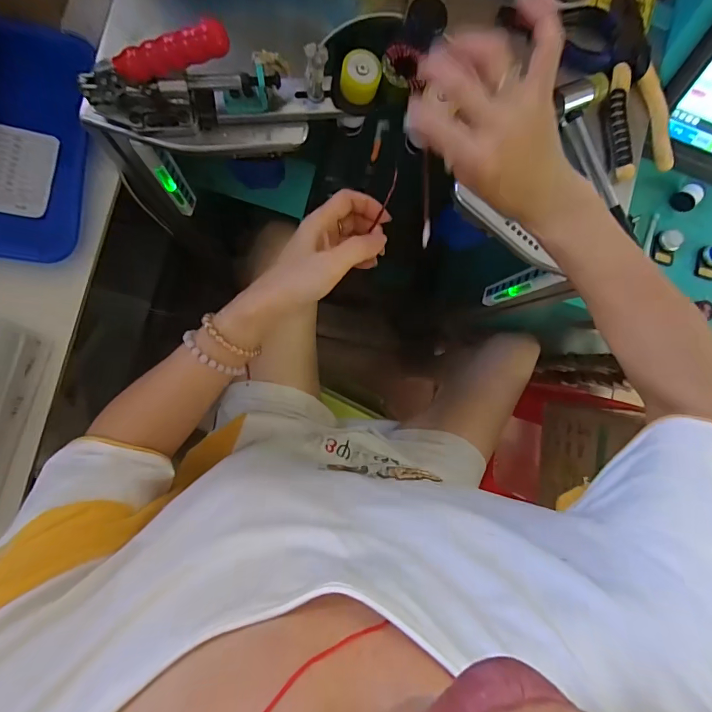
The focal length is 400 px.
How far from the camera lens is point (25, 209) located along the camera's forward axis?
44.8 centimetres

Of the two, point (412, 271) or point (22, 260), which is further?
point (412, 271)

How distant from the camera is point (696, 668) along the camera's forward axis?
182 millimetres

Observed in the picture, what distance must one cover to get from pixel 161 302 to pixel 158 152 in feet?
2.097

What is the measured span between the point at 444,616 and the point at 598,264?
27.6 centimetres

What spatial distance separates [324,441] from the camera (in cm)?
54.5

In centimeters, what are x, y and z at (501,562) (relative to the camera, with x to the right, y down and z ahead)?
(8.8, 12.6, 24.5)

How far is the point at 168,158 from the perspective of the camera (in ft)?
1.446

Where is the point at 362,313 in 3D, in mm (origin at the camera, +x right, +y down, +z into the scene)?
(16, -113, 1072)

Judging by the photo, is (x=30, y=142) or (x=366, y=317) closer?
(x=30, y=142)

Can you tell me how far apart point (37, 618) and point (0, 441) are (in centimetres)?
32.1

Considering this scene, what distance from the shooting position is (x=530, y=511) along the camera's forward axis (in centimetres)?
31.0

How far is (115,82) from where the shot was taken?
324mm

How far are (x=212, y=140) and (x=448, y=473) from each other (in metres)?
0.551

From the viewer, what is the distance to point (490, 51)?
25.6 centimetres

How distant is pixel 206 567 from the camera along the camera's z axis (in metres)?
0.222

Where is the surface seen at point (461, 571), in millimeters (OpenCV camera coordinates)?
(62, 128, 239)

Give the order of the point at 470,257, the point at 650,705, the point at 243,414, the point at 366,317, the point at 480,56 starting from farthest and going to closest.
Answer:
the point at 366,317
the point at 470,257
the point at 243,414
the point at 480,56
the point at 650,705

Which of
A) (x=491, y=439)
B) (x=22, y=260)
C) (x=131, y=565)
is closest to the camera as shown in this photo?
(x=131, y=565)

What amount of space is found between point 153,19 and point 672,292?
530 mm

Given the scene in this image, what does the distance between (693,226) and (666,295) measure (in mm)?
349

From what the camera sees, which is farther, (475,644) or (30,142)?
(30,142)

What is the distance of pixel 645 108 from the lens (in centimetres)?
44.8
